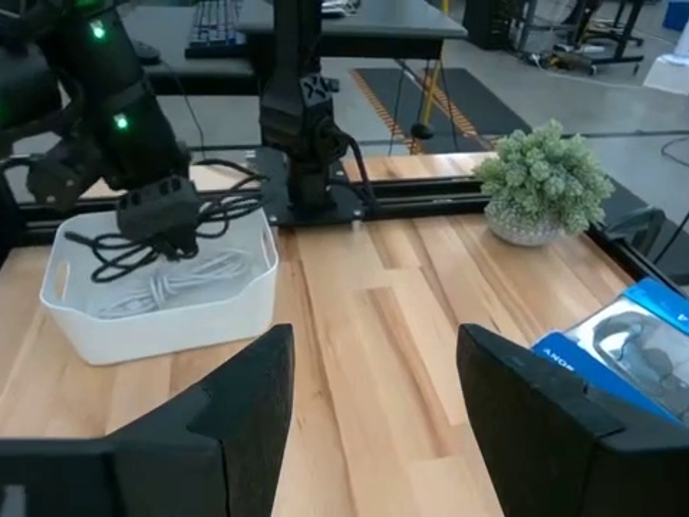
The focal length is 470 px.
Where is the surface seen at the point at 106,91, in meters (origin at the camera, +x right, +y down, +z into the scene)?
(-0.166, -0.117, 0.321)

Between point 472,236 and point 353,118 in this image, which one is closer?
point 472,236

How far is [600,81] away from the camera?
4.091 m

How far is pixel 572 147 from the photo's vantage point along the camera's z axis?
1.730 ft

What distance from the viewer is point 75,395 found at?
1.281ft

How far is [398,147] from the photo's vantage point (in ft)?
8.977

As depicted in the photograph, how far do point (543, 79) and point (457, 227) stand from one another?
4030mm

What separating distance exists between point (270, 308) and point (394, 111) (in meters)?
2.922

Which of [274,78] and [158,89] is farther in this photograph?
[158,89]

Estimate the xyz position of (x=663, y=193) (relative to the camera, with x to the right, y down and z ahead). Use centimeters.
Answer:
(174.7, -35.8, 253.2)

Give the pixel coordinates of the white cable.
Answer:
[162, 287]

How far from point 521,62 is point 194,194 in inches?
189.53

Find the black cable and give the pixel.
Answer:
[129,263]

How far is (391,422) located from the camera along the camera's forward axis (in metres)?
0.389

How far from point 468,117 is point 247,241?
3067mm

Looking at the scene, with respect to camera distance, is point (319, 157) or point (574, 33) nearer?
point (319, 157)

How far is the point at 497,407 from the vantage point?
8.5 centimetres

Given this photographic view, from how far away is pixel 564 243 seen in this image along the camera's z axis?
1.996 ft

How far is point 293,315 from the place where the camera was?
1.580 feet
